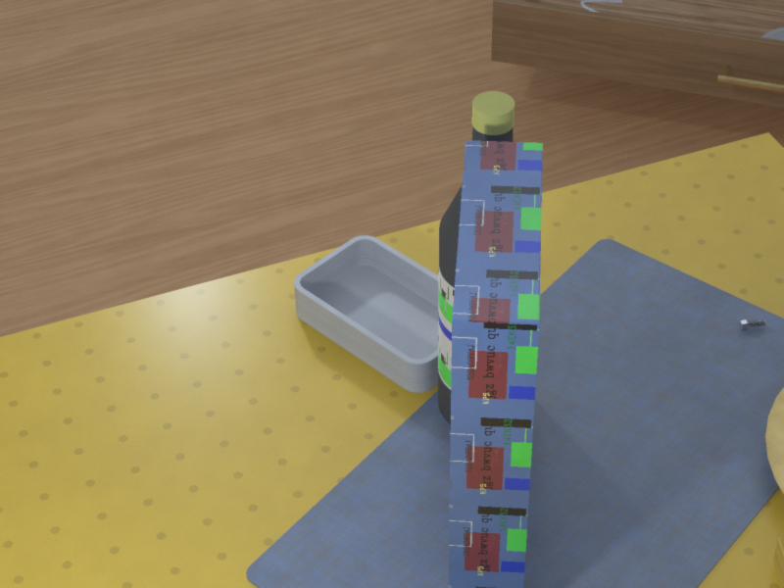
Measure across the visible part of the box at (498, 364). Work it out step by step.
Real size ≈ 5.3 cm
Edges: (452, 363), (536, 366)
Size in the image = √((536 − 452)² + (366 − 363)²) = 84 px
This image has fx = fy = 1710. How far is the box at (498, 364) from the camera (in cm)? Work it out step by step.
Depth = focal length × real size / size in the image = 1710 × 5.3 / 84 = 107.9 cm
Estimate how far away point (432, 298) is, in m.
1.496
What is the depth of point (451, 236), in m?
1.272
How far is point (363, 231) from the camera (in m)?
2.564
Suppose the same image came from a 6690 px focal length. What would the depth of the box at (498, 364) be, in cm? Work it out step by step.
Depth = focal length × real size / size in the image = 6690 × 5.3 / 84 = 422.1 cm
